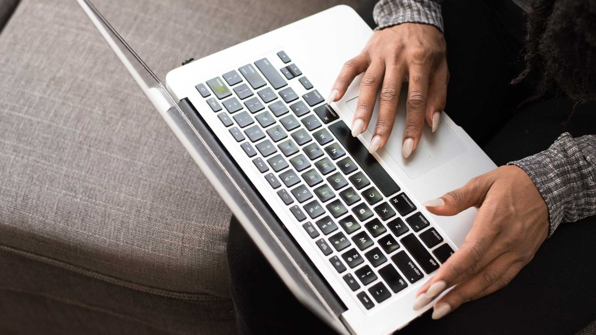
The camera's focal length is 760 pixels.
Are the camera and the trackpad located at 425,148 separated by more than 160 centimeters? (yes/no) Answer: No
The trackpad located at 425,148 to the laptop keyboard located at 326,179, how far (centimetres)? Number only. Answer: 11.0
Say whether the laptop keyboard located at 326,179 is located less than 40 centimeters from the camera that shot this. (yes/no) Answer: No
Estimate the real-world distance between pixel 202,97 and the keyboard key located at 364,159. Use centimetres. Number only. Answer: 17.2
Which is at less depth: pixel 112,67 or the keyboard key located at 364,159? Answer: keyboard key located at 364,159
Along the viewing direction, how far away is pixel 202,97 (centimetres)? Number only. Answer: 75.6
